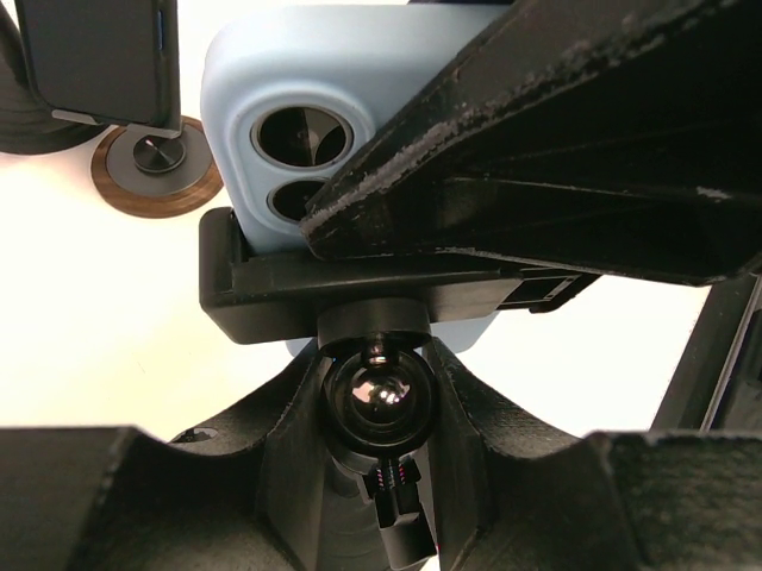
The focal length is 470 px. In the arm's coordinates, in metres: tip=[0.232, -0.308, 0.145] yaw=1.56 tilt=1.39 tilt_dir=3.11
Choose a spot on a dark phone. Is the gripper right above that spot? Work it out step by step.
Dark phone: at (101, 56)
Where the gripper would land: (378, 346)
Gap right in the image ≈ -0.147 m
Gap up in the image ≈ 0.174 m
Image right, in the arm's axes = (cos(yaw), sin(yaw)) = (cos(1.56), sin(1.56)) = (0.011, 1.000)
Image up, in the arm's axes = (-sin(yaw), cos(yaw)) = (-1.000, 0.011)
Move = gap right × image right + gap up × image up = -0.147 × (0.011, 1.000) + 0.174 × (-1.000, 0.011) = (-0.176, -0.145) m
Target = tip + move = (0.232, -0.308) + (-0.176, -0.145) = (0.056, -0.453) m
Distance to move = √((-0.176)² + (-0.145)²) = 0.228 m
Lined up (within 0.02 m)? 0.228 ≥ 0.02, so no
